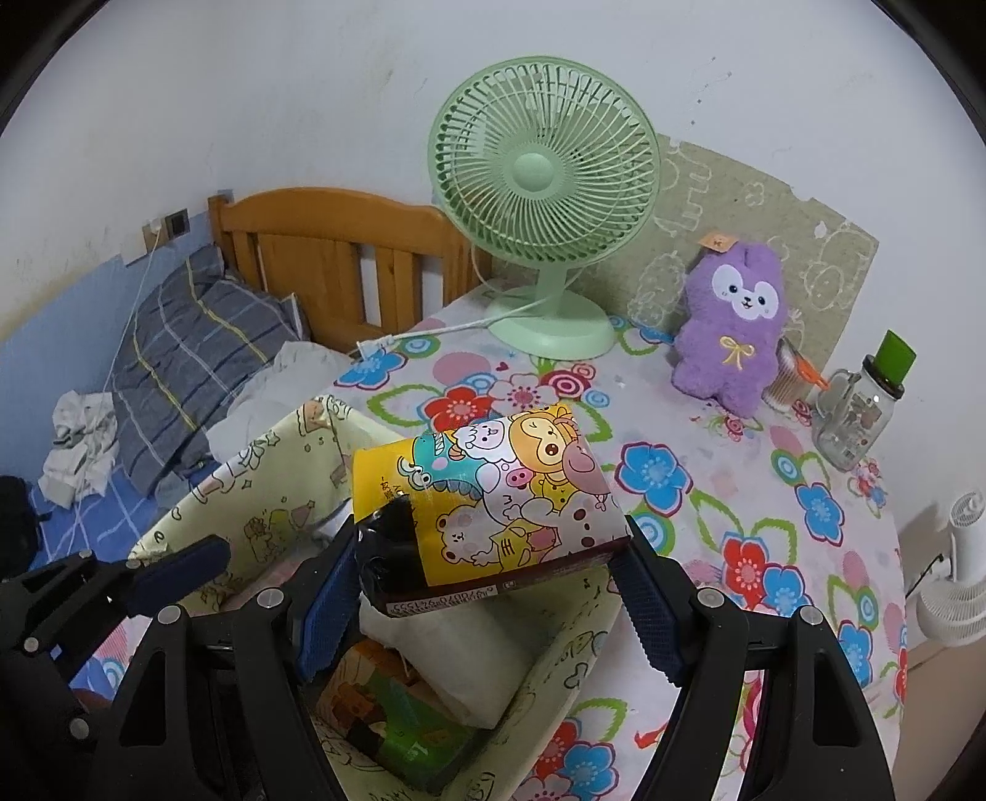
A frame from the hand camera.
**After releasing the yellow cartoon tissue pack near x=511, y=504, which way in the camera image should the wrist move to get to the purple plush toy, right or left?**
right

**In a horizontally flipped copy of this photo, which side would the yellow cartoon tissue pack be on compared with the purple plush toy, left or right?**
right

**If a depth image from this camera shows near things brighter, would the yellow cartoon tissue pack appear darker than the purple plush toy?**
no

**Is the arm more likely to bump nearby things while moving the purple plush toy than while moving the yellow cartoon tissue pack?**
yes

**Compared with the yellow cartoon tissue pack, is the purple plush toy the object that calls for a wider grip from the robot hand?**
yes

